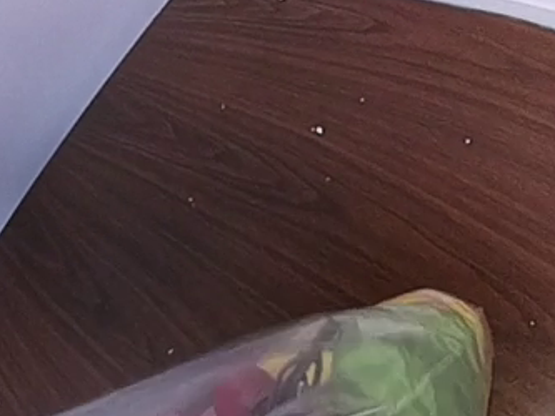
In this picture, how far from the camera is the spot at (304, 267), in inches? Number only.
17.7
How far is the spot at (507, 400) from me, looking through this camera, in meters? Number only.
0.330
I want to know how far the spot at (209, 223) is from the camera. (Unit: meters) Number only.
0.520
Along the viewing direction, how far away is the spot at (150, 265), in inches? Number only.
20.8
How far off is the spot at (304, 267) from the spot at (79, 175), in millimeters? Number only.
344
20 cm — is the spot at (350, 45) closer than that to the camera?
nope
